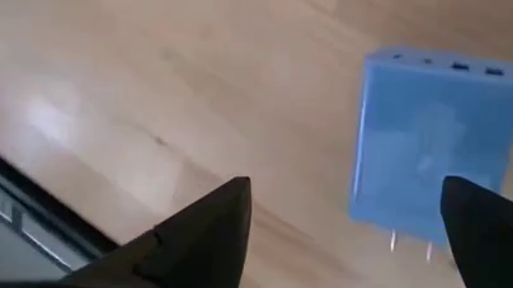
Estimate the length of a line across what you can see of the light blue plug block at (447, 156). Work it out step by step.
True size: about 4.1 cm
Endpoints: (356, 146), (508, 164)
Size in pixels = sqrt((508 - 356)^2 + (164 - 146)^2) = 153 px
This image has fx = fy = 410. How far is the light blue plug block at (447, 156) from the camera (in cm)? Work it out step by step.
Depth = focal length * true size / size in pixels = 410 * 4.1 / 153 = 11.0 cm
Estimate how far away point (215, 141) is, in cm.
18.5
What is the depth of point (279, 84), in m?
0.16
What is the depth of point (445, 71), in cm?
10.7
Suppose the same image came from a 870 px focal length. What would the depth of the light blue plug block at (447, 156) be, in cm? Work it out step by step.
Depth = focal length * true size / size in pixels = 870 * 4.1 / 153 = 23.3 cm
